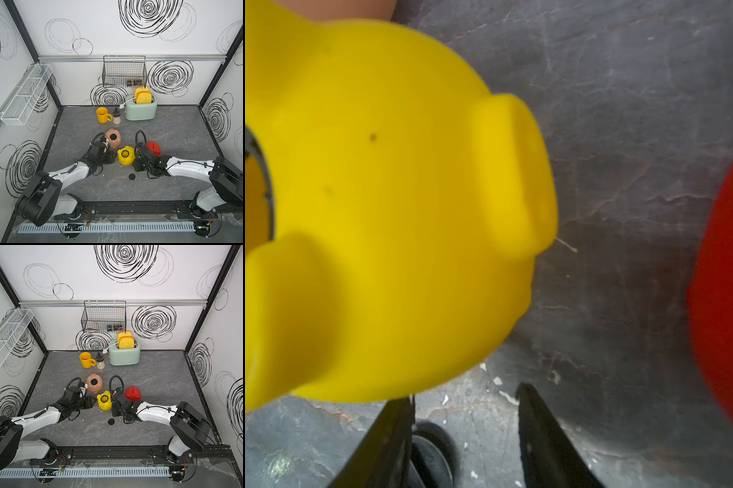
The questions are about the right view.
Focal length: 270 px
distance camera the black plug @ <434, 448>
Reply in plain English.
=> About 13.9 cm.
How far from the camera would you say pixel <613, 169> is? Reply in plain English.
=> Roughly 12.9 cm from the viewpoint.
What's the length of the vector from the black plug @ <434, 448> to pixel <613, 169>? Reply in plain English.
=> They're about 15.5 cm apart.
How far does the camera sit from pixel <560, 366>? Reply in plain English.
=> Its depth is about 12.9 cm.
does pixel <634, 408> exceed 18 cm in distance from the camera
(Y/N)
=> N
Looking at this photo, what's the depth of pixel <555, 55>? Reply in plain English.
=> I'd say 13.9 cm.
I'd like the distance from the camera to pixel <383, 441>. Reply in plain English.
=> 6.6 cm.
Pixel <549, 455> is how far from the camera? Reply in plain English.
=> 6.5 cm, roughly.
